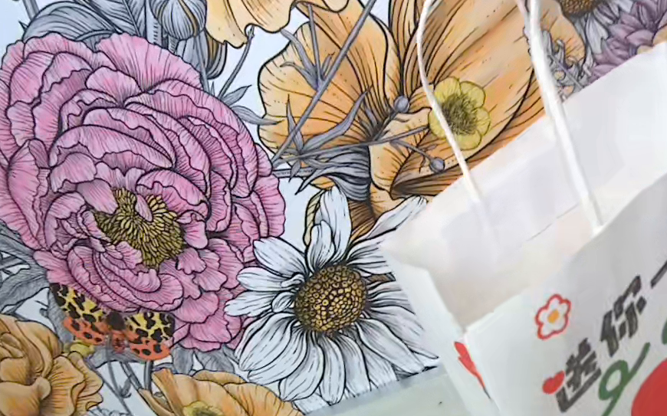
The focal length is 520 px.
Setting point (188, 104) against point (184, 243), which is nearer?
point (188, 104)

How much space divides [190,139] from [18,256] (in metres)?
0.29

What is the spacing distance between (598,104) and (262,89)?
329 mm

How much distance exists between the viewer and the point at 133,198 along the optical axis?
2.056 feet

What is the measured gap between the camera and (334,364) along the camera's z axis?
66.3cm

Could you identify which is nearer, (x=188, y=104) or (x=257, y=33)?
(x=257, y=33)

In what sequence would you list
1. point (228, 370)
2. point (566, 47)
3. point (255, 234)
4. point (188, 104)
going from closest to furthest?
point (566, 47)
point (188, 104)
point (255, 234)
point (228, 370)

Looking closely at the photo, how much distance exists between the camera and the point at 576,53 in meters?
0.46

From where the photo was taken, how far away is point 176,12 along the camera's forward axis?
0.54 m

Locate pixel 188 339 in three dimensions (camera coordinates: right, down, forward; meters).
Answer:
(-0.186, 0.168, 0.698)

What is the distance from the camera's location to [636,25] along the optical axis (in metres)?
0.44

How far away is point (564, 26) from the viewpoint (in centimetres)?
45.8

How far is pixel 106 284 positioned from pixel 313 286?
0.859ft

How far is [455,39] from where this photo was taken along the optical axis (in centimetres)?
48.3

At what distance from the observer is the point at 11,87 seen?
607 millimetres

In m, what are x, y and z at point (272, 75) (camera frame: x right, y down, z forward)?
(-0.052, -0.111, 0.537)

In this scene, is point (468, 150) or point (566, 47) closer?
point (566, 47)

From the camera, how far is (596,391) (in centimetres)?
20.8

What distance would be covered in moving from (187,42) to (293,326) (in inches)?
12.25

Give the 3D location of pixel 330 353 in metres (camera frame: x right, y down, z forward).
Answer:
(-0.003, 0.180, 0.659)

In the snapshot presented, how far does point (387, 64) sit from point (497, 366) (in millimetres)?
367

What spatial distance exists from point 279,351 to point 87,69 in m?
0.35

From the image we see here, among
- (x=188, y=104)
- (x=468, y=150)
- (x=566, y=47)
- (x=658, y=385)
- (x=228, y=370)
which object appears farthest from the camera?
(x=228, y=370)
